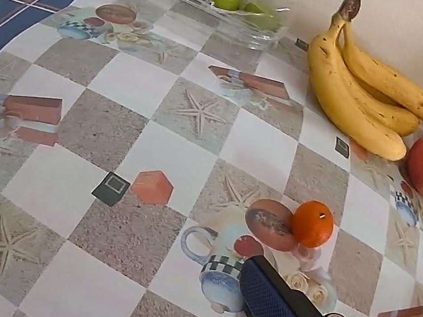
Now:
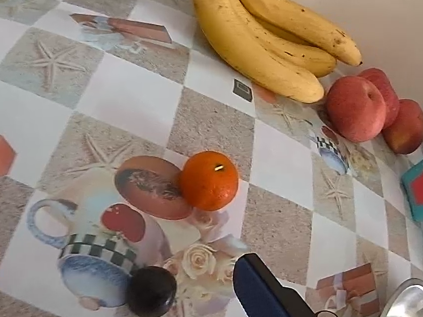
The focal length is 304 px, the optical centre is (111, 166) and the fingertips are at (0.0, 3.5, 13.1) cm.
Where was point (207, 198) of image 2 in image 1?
[310, 238]
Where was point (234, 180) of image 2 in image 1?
[330, 226]
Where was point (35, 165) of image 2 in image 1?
[188, 199]
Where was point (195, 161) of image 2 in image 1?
[305, 208]
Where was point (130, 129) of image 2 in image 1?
[258, 177]
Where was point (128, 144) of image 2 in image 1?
[256, 189]
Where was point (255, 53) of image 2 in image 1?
[355, 115]
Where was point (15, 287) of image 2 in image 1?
[164, 290]
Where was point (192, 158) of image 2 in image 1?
[303, 205]
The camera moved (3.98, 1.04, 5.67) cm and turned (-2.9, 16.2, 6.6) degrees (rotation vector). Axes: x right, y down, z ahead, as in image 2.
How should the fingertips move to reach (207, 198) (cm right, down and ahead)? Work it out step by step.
Same point in image 1: (310, 238)
Lens distortion: too large to triangulate
Estimated depth: about 16.5 cm
Right of the camera: about 5.4 cm
Down from the camera: about 1.8 cm
From the fingertips = (right, down, depth) - fingertips = (5.4, 1.8, 16.5) - (0.0, 3.5, 13.1) = (5.4, -1.7, 3.4) cm
Is that point where the fingertips would close? no
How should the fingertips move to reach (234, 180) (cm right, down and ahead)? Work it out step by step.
Same point in image 1: (330, 226)
Lens distortion: too large to triangulate
Estimated depth: about 16.7 cm
Right of the camera: about 7.1 cm
Down from the camera: about 0.8 cm
From the fingertips = (right, down, depth) - fingertips = (7.1, 0.8, 16.7) - (0.0, 3.5, 13.1) = (7.1, -2.7, 3.6) cm
Is that point where the fingertips would close? no
